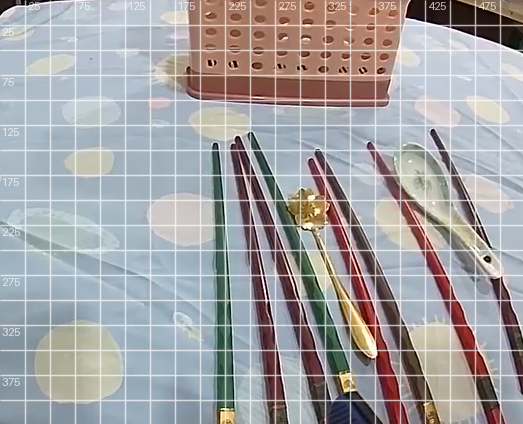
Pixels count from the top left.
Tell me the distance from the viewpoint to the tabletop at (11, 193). It's 283 mm away.
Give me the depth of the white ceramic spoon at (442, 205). Maybe 322 mm.
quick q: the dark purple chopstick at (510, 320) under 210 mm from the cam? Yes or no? No
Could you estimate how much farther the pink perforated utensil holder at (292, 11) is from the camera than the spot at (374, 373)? The pink perforated utensil holder at (292, 11) is 115 mm farther back.
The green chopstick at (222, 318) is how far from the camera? It's about 239 mm away.
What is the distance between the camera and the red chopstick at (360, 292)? About 262 mm from the camera.
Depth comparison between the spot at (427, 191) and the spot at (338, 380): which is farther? The spot at (427, 191) lies farther out.
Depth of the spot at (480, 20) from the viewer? It's roughly 849 mm from the lens.
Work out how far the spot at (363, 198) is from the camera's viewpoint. Its depth is about 323 mm.
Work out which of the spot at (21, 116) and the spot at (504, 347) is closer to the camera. The spot at (504, 347), I think.
